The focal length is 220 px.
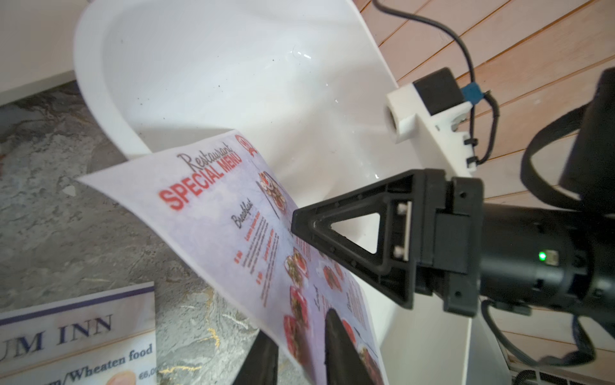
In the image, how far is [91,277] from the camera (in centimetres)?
11.9

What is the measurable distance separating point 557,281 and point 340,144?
0.20m

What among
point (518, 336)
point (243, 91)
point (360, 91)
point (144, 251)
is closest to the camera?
point (144, 251)

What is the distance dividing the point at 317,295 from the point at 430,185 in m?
0.08

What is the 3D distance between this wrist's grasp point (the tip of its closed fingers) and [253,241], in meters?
0.04

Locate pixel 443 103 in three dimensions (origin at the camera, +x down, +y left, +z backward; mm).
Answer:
(-60, -98, -149)

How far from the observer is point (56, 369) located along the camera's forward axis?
0.346ft

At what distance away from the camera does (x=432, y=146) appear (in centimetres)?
15.3

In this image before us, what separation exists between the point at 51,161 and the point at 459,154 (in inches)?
9.80

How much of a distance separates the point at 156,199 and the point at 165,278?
89 mm

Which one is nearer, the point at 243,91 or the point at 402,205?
the point at 402,205

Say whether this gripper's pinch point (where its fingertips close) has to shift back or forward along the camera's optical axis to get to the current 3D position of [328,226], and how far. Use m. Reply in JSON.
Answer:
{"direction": "forward", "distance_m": 0.050}

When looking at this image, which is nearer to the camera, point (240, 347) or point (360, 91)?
point (240, 347)

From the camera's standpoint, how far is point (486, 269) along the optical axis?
0.12 meters

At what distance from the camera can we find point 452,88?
0.15m

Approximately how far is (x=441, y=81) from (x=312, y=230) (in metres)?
0.13

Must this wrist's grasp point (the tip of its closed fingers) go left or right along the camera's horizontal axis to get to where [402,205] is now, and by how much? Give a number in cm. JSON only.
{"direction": "right", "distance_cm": 5.5}

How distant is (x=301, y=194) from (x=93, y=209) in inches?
5.92

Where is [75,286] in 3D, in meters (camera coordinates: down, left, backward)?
(0.045, 0.122, -0.115)

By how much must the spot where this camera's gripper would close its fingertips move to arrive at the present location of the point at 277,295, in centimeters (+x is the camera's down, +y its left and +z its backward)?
(-0.9, 1.1, -0.1)

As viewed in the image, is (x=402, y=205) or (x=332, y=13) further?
(x=332, y=13)

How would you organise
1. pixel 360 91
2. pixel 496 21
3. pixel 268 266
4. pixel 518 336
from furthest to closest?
pixel 518 336 > pixel 496 21 > pixel 360 91 > pixel 268 266

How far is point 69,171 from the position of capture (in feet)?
0.40

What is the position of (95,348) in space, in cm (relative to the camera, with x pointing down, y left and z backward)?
(7.6, 11.0, -11.5)

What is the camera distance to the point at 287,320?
0.09 metres

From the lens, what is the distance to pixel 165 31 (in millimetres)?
109

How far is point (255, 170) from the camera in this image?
0.16 m
